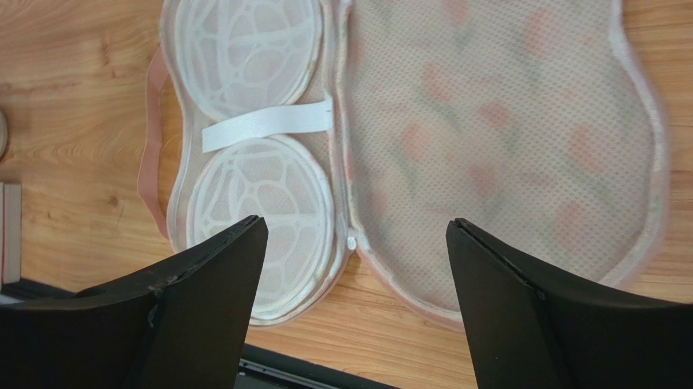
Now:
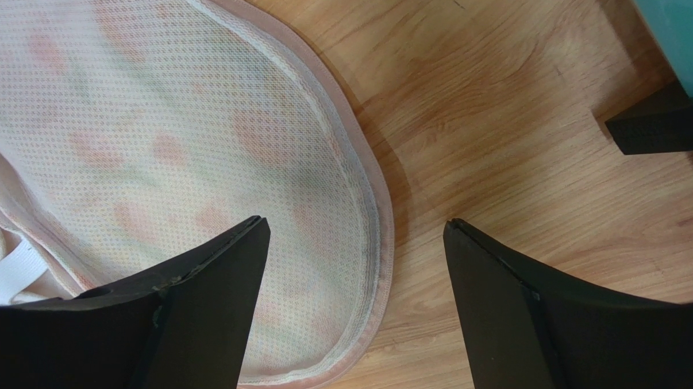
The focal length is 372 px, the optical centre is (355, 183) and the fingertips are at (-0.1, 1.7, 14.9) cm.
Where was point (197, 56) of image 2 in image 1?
[586, 77]
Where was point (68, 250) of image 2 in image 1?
[350, 129]
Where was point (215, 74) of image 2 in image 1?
[589, 94]
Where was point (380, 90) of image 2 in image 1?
out of view
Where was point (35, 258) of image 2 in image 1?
[323, 119]
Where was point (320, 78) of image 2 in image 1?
[668, 139]
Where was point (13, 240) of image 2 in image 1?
[317, 98]
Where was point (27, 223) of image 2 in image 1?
[344, 94]
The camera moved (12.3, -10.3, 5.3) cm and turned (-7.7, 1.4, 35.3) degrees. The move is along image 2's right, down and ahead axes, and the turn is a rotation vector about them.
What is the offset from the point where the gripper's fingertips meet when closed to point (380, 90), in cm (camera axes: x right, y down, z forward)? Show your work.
Match in image 1: out of view, so can't triangulate
Depth by eye ~ 14.3 cm
Right of the camera = (x - centre x) * depth / focal length = (380 - 355) * 14.3 / 372 = 1.0 cm
Down from the camera = (y - centre y) * depth / focal length = (90 - 183) * 14.3 / 372 = -3.6 cm
Offset = (right, down, depth) - fingertips = (1.0, -3.6, 14.3) - (-0.1, 1.7, 14.9) = (1.1, -5.3, -0.6) cm
Between the fingers? no
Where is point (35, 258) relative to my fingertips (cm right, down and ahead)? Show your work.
Match in image 1: (323, 119)
Lens distortion: small
With the camera's turn undone = (323, 119) rotated by (7.7, -1.4, -35.3) degrees = (266, 103)
Parallax in x = 266 - 35 = 231 px
Pixels from centre = 266 - 355 = -89 px
Depth = (focal length * move right - pixels from centre * move ahead) / parallax = (372 * 12.3 - (-89) * 5.3) / 231 = (4575.6 - (-471.7)) / 231 = 5047.3 / 231 = 21.8 cm
Right of the camera ~ -19.0 cm
Down from the camera ~ 4.5 cm
Offset = (right, down, depth) - fingertips = (-19.0, 4.5, 21.8) - (-0.1, 1.7, 14.9) = (-18.9, 2.8, 6.9) cm
Between the fingers? no
